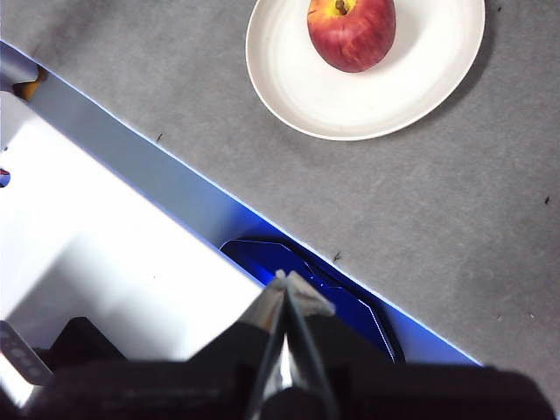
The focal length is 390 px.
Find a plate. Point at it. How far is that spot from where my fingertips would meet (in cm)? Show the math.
Where the fingertips would meet: pixel (286, 284), depth ≈ 13.4 cm
Plate: pixel (289, 71), depth ≈ 37.3 cm
Ahead = object depth - fingertip depth = 37.3 - 13.4 = 23.9 cm
Right of the fingertips ≈ 0.2 cm
Down from the fingertips ≈ -15.6 cm
Total distance = √(ahead² + right² + down²) = √(23.9² + 0.2² + (-15.6)²) = 28.5 cm
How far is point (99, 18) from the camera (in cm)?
45.7
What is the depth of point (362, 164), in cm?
34.1
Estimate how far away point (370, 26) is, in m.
0.294
